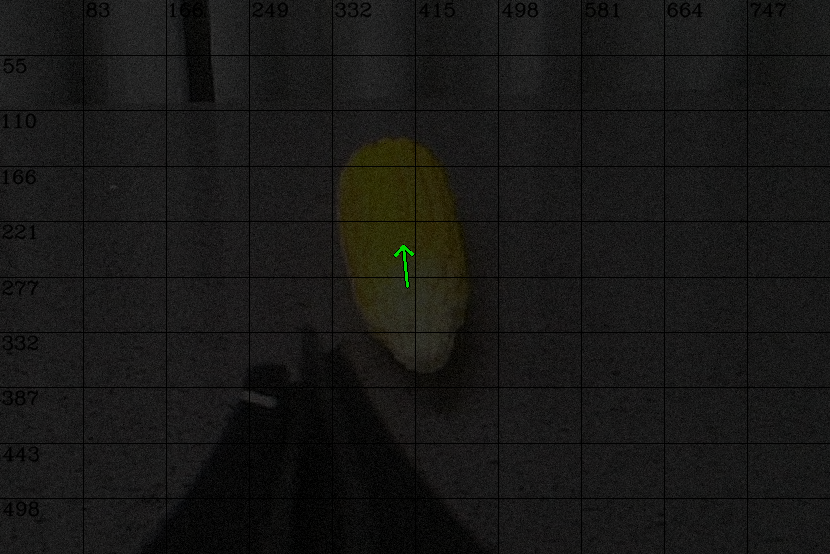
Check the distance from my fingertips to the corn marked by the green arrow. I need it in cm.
Roughly 24.4cm.

